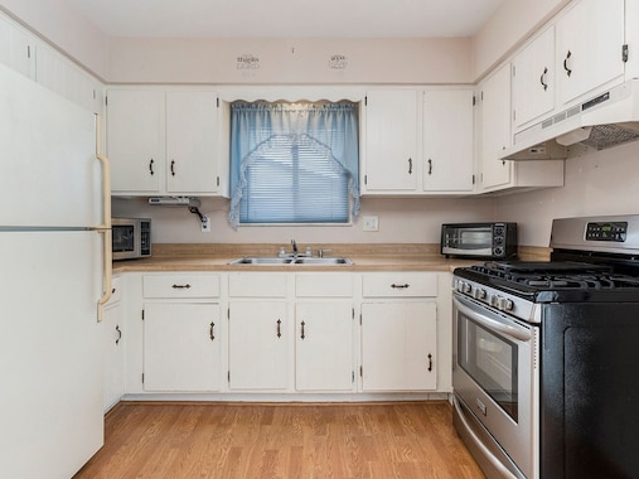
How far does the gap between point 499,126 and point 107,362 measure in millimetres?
2729

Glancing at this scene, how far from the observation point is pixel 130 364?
2569 millimetres

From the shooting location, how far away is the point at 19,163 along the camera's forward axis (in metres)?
1.46

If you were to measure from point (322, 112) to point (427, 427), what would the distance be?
223 centimetres

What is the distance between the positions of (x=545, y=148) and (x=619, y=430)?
52.5 inches

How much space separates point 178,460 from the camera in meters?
1.98

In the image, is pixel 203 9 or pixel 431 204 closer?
pixel 203 9

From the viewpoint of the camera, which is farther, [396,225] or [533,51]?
[396,225]

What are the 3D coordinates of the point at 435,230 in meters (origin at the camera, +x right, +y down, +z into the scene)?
(0.90, -0.07, 3.13)

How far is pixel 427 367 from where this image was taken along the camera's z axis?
2.50 meters

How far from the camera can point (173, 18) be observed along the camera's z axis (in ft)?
8.49

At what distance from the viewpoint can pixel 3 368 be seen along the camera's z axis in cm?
140

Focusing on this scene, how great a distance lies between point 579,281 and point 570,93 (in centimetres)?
89

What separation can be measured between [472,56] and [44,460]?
10.5 ft

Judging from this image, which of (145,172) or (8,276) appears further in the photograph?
(145,172)

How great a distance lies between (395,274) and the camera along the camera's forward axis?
2494 millimetres

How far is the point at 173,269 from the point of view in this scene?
2.52m

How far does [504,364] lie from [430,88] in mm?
1952

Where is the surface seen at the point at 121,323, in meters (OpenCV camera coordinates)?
(-1.20, 0.51, 2.54)

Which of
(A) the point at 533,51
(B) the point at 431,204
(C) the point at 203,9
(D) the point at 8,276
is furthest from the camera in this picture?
(B) the point at 431,204

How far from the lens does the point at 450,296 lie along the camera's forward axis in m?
2.48

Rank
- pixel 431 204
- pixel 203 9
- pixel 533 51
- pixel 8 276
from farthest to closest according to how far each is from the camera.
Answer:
pixel 431 204 → pixel 203 9 → pixel 533 51 → pixel 8 276

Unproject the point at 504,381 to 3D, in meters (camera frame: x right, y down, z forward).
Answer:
(0.74, 0.57, 1.62)
